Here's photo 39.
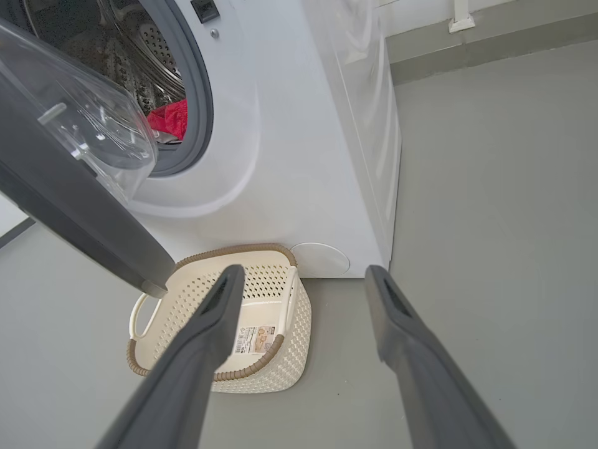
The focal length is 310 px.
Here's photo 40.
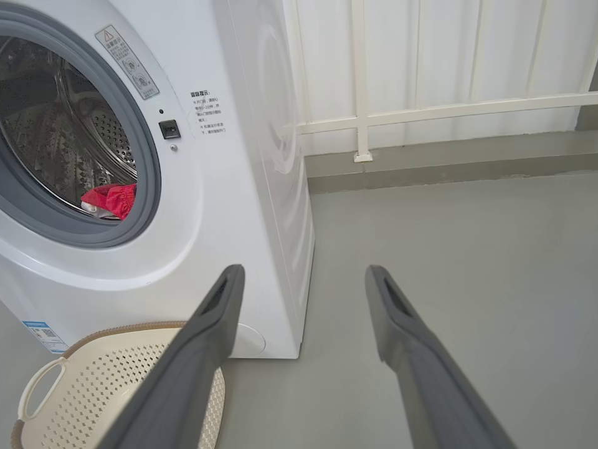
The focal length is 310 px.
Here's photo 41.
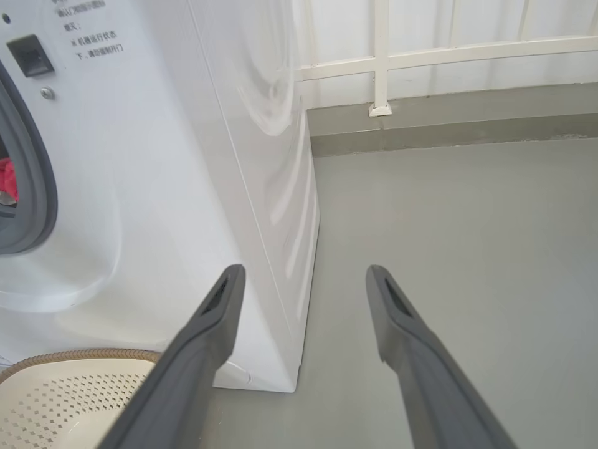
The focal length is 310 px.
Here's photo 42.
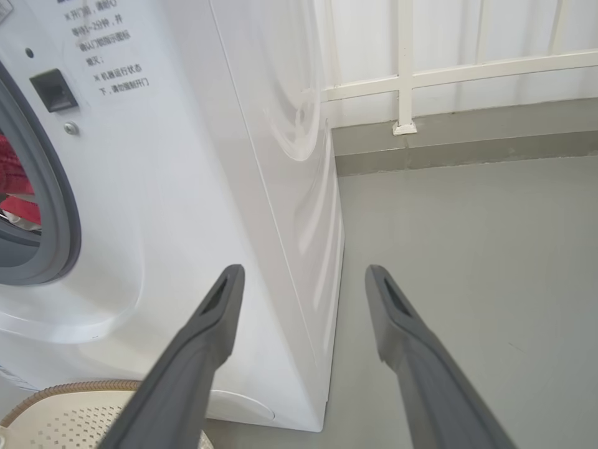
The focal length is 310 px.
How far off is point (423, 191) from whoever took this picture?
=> 0.807m
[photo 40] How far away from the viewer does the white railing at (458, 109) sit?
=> 1.090m
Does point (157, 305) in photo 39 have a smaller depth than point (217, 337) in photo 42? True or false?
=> false
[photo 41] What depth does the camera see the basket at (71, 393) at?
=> 0.424m
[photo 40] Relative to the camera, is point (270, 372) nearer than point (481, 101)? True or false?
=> true
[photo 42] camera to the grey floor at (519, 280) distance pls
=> 0.532m
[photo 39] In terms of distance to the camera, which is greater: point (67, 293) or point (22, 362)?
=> point (67, 293)
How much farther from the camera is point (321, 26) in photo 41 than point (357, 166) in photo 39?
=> 0.510m
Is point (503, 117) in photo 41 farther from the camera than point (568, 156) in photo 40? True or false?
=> false
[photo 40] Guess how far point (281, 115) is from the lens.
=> 0.535m
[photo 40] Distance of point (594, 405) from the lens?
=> 0.430m
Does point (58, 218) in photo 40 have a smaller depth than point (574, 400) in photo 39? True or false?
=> false
